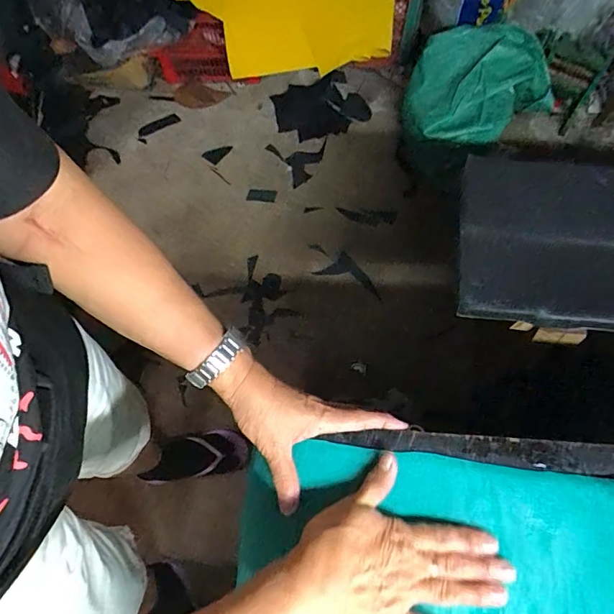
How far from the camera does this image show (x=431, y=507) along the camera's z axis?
1.281 ft

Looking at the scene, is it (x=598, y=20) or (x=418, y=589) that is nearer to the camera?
(x=418, y=589)

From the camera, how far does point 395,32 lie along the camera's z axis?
1.27 meters

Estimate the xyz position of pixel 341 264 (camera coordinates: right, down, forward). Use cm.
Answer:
(9.3, -11.6, 124.9)

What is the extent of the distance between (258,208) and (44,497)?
110.2cm

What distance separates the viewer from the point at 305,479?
40.7 centimetres

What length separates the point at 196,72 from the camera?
1.53 metres

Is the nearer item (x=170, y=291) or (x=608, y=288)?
(x=170, y=291)

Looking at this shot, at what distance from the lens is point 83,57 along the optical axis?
137.8cm

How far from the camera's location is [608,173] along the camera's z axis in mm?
680

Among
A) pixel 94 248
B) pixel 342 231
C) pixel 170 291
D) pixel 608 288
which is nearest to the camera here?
pixel 94 248

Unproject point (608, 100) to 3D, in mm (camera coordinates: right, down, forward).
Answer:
(754, -517, 1150)

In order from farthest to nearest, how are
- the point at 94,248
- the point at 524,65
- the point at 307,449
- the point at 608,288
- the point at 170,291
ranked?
the point at 524,65
the point at 608,288
the point at 307,449
the point at 170,291
the point at 94,248

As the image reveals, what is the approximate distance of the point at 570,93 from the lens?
3.715 ft

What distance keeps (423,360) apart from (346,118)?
79.0cm

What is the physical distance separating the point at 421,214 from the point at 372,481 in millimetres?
1006

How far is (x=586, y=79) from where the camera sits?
1.08m

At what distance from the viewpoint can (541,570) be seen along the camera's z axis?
0.37 metres

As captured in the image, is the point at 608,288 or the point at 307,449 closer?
the point at 307,449

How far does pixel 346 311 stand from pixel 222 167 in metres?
0.60

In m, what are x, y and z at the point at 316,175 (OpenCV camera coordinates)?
(0.028, -0.381, 1.335)

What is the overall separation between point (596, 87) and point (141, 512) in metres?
1.49

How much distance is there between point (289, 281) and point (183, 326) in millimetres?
897
